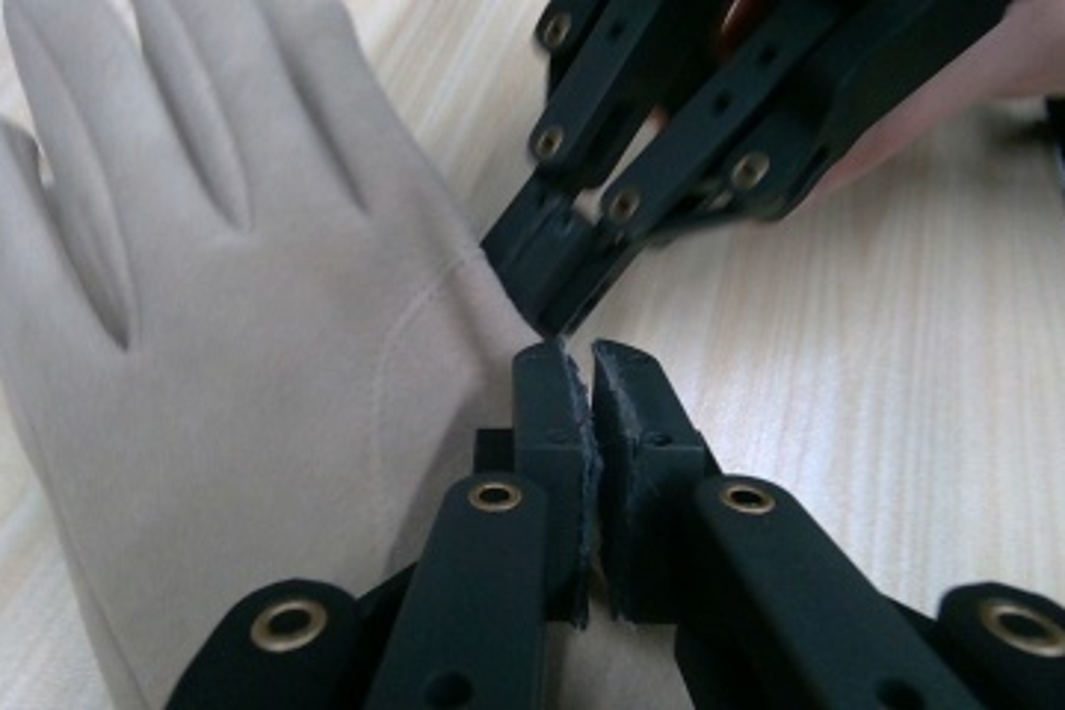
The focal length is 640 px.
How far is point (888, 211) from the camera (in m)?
0.200
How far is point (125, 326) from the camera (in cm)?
13.4
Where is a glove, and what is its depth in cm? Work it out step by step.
Position in the image: (255, 332)
Endpoints: (3, 381), (463, 219)
Size in pixels = √((463 - 3)² + (381 - 219)²) = 488 px
Physical size ≈ 9.9 cm
Distance = focal length × physical size / size in pixels = 640 × 9.9 / 488 = 13.0 cm
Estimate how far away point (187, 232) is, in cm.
15.2
